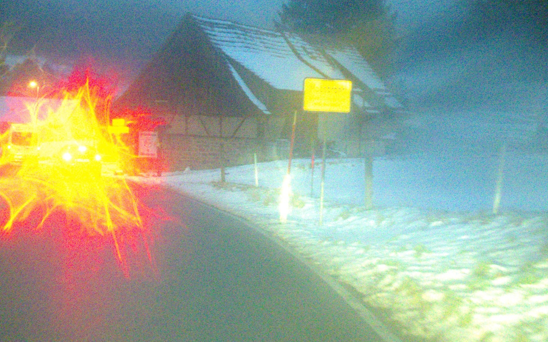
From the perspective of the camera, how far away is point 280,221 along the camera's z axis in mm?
21048

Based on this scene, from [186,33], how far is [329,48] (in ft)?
123

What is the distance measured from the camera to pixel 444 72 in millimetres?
20033

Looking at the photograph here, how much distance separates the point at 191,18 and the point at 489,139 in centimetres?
2060

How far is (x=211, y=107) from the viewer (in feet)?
186

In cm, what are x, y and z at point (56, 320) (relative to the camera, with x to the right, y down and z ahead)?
(-199, 136, 967)

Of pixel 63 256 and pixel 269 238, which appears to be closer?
pixel 63 256

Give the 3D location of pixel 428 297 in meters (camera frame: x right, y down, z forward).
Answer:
(1.46, 1.18, 9.96)

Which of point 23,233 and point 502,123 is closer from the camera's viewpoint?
point 23,233

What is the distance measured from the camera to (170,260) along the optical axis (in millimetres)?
14323

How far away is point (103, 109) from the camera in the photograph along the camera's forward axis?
53.4m

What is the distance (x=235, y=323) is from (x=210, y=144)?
47.6m

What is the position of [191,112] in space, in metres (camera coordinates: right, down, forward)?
(-4.44, -3.12, 56.99)

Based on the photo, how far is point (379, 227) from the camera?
65.5 ft

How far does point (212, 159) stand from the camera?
5682cm

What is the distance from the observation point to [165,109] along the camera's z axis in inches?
2270

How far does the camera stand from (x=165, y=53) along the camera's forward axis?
188 feet

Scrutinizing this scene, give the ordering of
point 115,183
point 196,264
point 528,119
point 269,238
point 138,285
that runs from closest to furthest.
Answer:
point 138,285
point 196,264
point 269,238
point 115,183
point 528,119

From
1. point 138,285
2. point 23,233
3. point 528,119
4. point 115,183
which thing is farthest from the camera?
point 528,119

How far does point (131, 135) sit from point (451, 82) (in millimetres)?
35296

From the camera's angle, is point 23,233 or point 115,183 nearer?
point 23,233

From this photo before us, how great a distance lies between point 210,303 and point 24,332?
213cm

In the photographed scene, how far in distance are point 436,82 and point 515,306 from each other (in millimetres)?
11847
